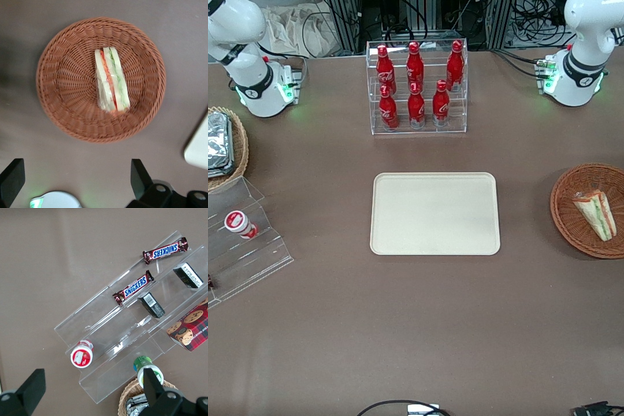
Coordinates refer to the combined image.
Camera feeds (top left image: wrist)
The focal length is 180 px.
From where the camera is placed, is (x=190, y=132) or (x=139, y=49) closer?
(x=139, y=49)

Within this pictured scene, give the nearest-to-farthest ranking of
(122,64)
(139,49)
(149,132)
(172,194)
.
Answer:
(172,194), (139,49), (122,64), (149,132)

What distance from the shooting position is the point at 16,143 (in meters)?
0.535

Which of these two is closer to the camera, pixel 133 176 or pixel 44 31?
pixel 133 176

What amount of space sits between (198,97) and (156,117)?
0.384 feet

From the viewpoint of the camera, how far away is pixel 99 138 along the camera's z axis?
465mm

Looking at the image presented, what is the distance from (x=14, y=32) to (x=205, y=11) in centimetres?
44.0

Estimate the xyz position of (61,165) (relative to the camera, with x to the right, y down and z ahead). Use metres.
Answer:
(-0.133, 0.192, 0.562)

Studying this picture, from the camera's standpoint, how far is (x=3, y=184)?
11.0 cm

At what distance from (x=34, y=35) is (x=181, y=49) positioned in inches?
13.81

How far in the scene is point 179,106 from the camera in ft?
1.611

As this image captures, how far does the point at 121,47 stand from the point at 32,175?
0.478m

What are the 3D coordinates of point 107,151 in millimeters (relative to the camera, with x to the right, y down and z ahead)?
(9, 140, 542)

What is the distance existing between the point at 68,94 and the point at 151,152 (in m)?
0.296

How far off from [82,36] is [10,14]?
0.591 ft

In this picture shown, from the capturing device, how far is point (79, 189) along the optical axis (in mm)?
596

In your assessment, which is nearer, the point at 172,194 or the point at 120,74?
the point at 172,194

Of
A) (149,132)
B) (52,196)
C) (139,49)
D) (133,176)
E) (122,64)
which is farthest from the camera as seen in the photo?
(52,196)

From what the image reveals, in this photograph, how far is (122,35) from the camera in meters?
0.391

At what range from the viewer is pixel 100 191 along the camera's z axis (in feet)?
1.968

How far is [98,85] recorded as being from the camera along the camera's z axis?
0.398m

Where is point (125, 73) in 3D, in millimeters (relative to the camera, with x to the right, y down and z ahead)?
(50, -73, 433)

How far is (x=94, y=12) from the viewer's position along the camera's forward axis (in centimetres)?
40.9
